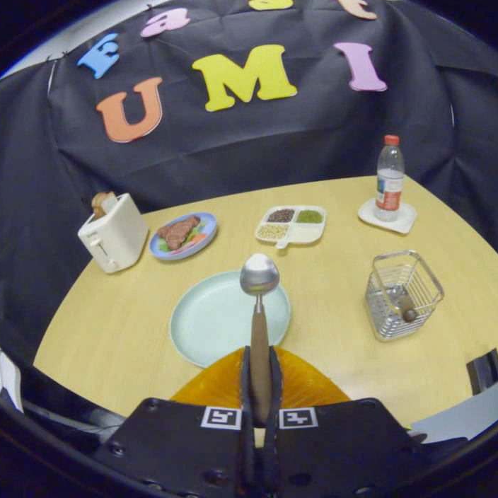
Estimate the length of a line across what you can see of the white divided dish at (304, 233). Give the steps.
Real size ≈ 16.4 cm
Opposite edges: (257, 227), (324, 227)
Size in the image = 324 − 257 = 67 px
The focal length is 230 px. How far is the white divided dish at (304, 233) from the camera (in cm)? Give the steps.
Depth = focal length × real size ÷ size in the image = 230 × 16.4 ÷ 67 = 56.3 cm
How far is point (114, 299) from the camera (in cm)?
44.0
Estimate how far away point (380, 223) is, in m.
0.500
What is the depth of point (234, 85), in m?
0.643
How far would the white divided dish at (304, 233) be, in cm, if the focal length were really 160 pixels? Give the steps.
Depth = focal length × real size ÷ size in the image = 160 × 16.4 ÷ 67 = 39.2 cm
